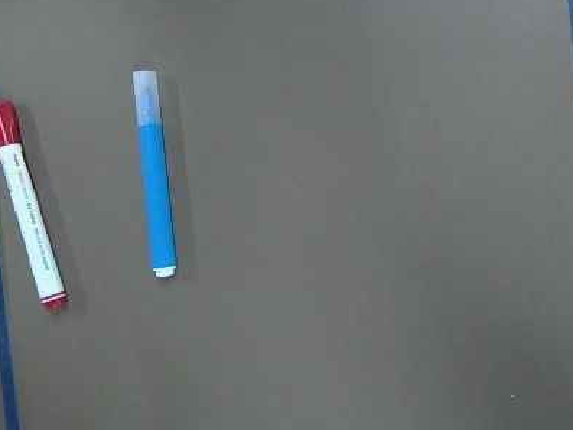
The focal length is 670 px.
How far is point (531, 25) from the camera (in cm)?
39.3
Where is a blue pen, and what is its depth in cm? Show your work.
Position in the image: (163, 261)
Edge pixels: (145, 71), (165, 275)
Size in the image = sqrt((165 - 145)**2 + (275 - 71)**2) = 205 px
Real size ~ 13.2 cm
Distance = focal length * real size / size in the image = 670 * 13.2 / 205 = 43.1 cm
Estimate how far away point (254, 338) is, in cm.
42.4
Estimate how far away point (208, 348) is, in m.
0.43
